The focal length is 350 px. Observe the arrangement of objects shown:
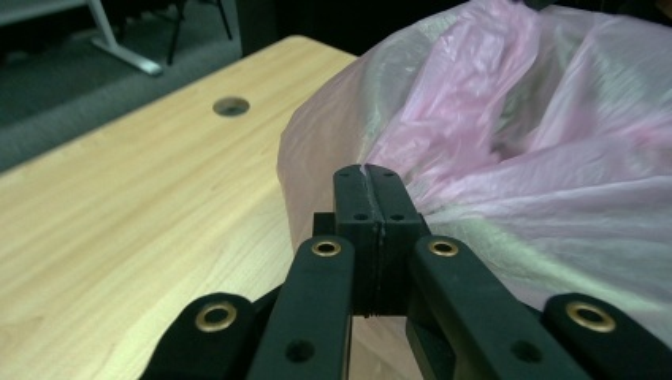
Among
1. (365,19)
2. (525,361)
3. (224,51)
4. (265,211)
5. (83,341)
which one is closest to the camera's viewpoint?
(525,361)

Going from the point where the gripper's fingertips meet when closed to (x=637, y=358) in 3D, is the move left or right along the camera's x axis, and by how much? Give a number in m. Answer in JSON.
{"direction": "right", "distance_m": 0.034}

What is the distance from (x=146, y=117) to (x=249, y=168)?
16.8cm

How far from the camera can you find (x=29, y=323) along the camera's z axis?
26.0 centimetres

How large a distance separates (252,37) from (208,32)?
72.9cm

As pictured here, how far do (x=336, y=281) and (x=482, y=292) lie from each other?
2.6cm

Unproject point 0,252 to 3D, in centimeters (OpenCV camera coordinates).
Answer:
(-29.2, 5.4, 29.8)

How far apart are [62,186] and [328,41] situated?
49.71 inches

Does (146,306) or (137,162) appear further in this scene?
(137,162)

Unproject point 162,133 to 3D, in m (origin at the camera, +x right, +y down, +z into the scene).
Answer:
(-0.215, -0.070, 0.424)

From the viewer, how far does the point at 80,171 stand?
14.52 inches

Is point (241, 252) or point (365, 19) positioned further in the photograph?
point (365, 19)

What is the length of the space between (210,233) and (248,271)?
0.191ft

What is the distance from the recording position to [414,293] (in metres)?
0.08

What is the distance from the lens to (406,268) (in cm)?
8.5

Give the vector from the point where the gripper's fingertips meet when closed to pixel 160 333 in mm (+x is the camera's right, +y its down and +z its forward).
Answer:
(-145, 103, 150)

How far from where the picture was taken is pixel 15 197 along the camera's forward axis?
33.9cm

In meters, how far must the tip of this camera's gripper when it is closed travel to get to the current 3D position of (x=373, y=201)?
0.02

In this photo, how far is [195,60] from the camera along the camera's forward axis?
5.973 feet

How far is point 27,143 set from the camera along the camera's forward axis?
1.30m

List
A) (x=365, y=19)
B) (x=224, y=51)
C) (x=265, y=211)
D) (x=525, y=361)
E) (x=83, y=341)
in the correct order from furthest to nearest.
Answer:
(x=224, y=51) → (x=365, y=19) → (x=265, y=211) → (x=83, y=341) → (x=525, y=361)

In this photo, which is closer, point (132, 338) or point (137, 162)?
point (132, 338)

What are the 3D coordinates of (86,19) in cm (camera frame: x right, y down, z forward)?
(-135.5, -92.7, 185.0)

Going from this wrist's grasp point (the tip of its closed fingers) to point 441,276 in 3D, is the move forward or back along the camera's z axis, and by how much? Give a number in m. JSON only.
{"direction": "back", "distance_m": 0.047}

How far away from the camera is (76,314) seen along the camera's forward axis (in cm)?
26.8

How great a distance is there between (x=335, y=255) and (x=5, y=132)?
1.82m

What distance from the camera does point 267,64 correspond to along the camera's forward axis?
1.853 feet
